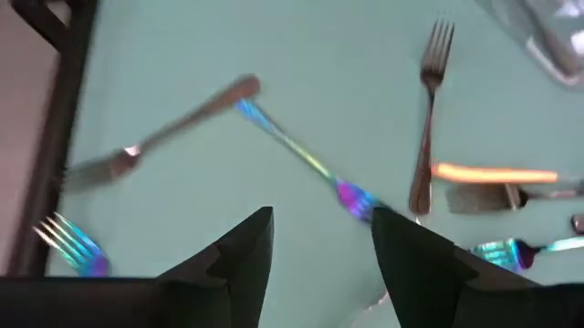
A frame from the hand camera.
In the camera's view, which way, right or left, should the dark fork seen at (434, 59) be pushed to move it away from the gripper?
=> right
If the robot turned its wrist camera as little as possible so that the shiny blue-teal fork seen at (59, 232) just slipped out of view, would it turn right or left?
=> right
If this photo were rotated 90 degrees clockwise, would the dark fork seen at (434, 59) be above or below the shiny blue-teal fork seen at (59, 232)?
=> below
